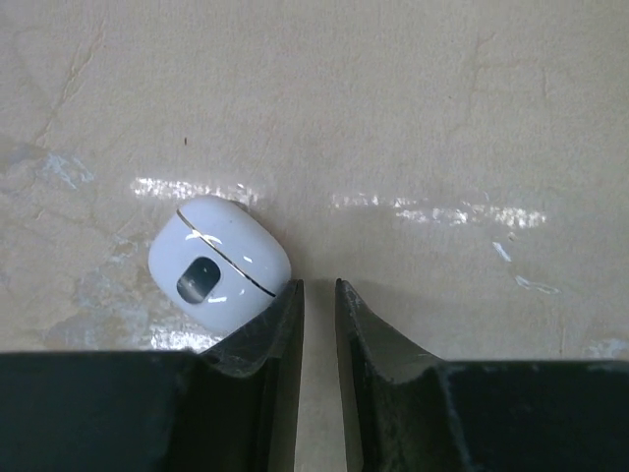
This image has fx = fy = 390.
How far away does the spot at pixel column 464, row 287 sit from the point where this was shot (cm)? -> 15.7 cm
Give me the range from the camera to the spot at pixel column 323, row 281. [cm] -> 16.2 cm
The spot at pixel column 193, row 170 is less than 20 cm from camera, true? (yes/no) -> yes
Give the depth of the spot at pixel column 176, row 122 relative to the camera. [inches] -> 6.6 in
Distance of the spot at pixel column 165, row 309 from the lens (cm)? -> 17.0 cm
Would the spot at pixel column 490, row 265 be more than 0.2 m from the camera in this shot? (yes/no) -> no
